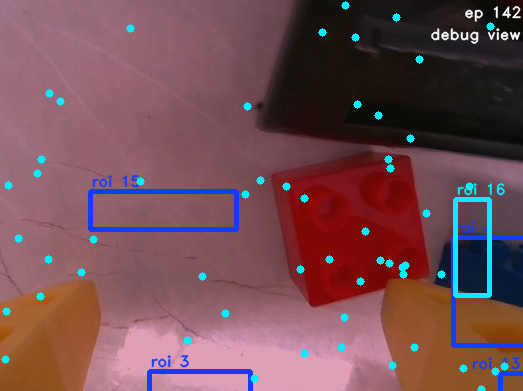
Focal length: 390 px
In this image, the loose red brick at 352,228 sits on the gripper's right.
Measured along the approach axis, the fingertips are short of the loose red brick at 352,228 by 0.9 centimeters.
